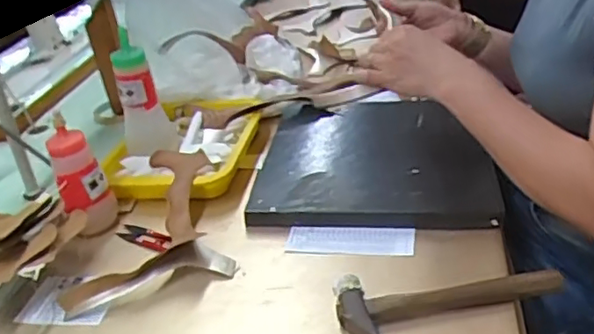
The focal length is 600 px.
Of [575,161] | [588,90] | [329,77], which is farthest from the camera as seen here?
[329,77]

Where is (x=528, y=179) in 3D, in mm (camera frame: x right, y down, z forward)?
(213, 12, 554)

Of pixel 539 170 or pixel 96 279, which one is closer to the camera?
pixel 539 170

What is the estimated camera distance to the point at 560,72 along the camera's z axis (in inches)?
24.17

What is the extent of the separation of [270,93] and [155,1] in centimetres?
25.1

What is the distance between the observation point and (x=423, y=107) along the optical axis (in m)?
0.73

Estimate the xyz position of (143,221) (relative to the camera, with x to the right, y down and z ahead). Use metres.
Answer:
(-0.191, 0.069, 0.752)

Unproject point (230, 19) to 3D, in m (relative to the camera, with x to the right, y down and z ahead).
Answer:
(-0.113, -0.251, 1.026)

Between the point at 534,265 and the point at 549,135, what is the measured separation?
243mm

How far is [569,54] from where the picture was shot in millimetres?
604

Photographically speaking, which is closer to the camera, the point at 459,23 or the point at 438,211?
the point at 438,211

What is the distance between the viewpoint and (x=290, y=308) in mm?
606

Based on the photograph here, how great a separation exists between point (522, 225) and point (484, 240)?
12.7 cm

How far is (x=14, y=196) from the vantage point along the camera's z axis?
31.50 inches

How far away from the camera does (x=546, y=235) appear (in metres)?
0.72

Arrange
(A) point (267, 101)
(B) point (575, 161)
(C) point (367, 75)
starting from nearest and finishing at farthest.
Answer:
1. (B) point (575, 161)
2. (C) point (367, 75)
3. (A) point (267, 101)

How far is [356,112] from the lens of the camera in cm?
89.5

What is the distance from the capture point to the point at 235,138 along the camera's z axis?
0.88 metres

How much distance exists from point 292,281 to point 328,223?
96 millimetres

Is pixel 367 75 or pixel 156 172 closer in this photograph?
pixel 367 75

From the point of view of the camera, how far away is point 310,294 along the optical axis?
24.42 inches

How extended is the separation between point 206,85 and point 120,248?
37.5 centimetres

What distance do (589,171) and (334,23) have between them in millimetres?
888
